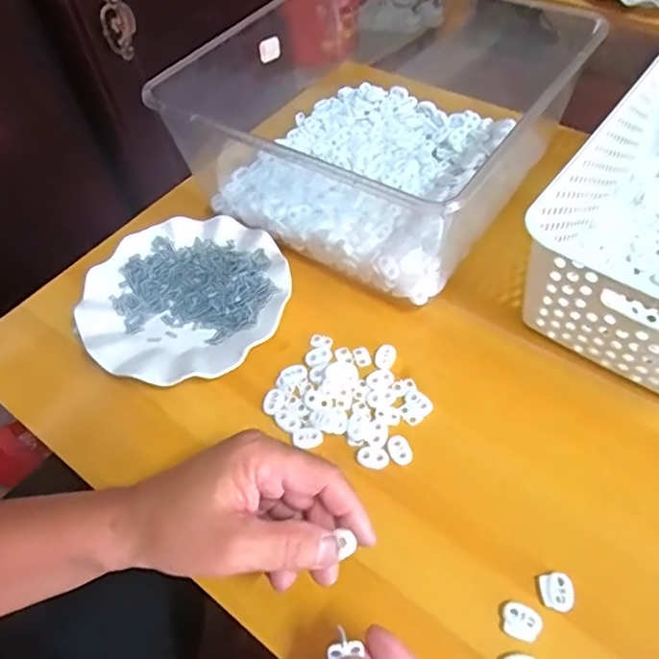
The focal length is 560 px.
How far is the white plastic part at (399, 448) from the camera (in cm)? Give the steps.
Endpoints: (400, 435), (400, 465)
Physical span ≈ 2.2 cm
Span in pixels = 465 - 435 = 30 px
Distance = focal length · physical span / span in pixels = 560 · 2.2 / 30 = 41.1 cm
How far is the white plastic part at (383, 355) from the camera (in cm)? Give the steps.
Endpoints: (385, 344), (385, 370)
Physical span ≈ 2.1 cm
Span in pixels = 370 - 344 = 26 px
Distance = focal length · physical span / span in pixels = 560 · 2.1 / 26 = 45.2 cm
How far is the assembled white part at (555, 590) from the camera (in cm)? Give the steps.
Endpoints: (557, 571), (557, 612)
Physical span ≈ 2.5 cm
Span in pixels = 612 - 571 = 41 px
Distance = focal length · physical span / span in pixels = 560 · 2.5 / 41 = 34.1 cm
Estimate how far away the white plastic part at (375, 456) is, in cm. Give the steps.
Endpoints: (356, 459), (389, 459)
Physical span ≈ 2.5 cm
Span in pixels = 389 - 356 = 33 px
Distance = focal length · physical span / span in pixels = 560 · 2.5 / 33 = 42.4 cm
